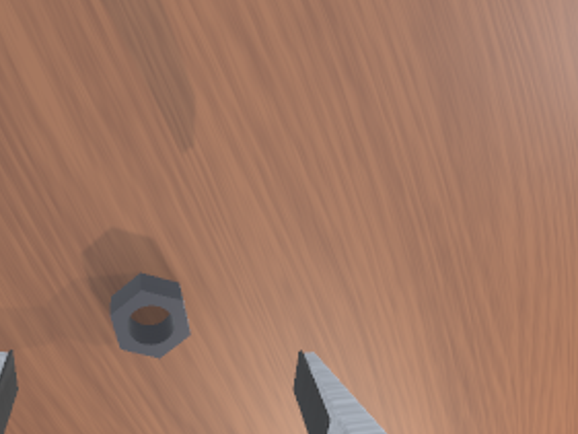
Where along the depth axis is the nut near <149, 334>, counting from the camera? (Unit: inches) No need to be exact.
8
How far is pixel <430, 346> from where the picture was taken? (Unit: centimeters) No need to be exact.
25
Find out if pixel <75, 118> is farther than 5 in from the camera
Yes
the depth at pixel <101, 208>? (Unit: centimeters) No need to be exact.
19
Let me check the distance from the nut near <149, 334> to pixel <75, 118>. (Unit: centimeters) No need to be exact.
8
